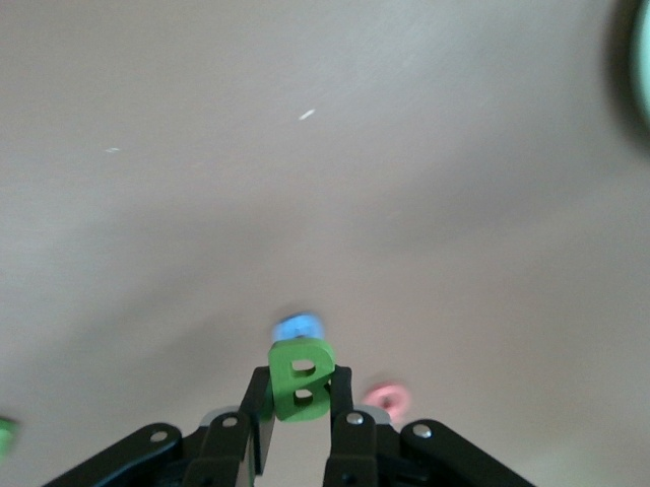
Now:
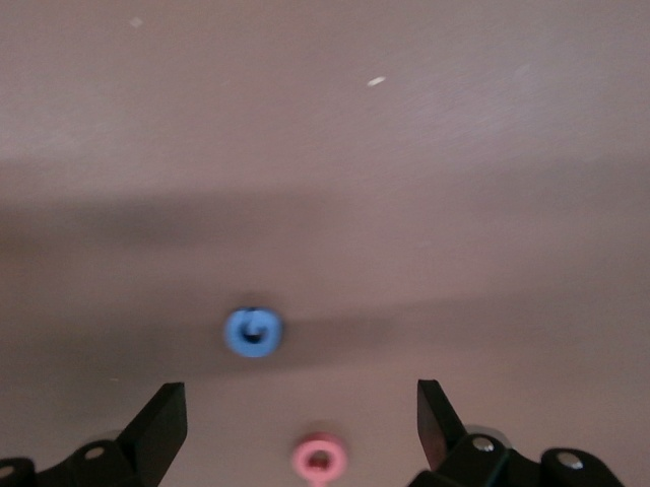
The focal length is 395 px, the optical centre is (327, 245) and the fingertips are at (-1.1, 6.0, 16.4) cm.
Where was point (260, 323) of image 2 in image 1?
[304, 324]
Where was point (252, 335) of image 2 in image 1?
[301, 335]
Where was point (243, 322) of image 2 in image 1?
[290, 329]
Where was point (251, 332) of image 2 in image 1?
[302, 332]
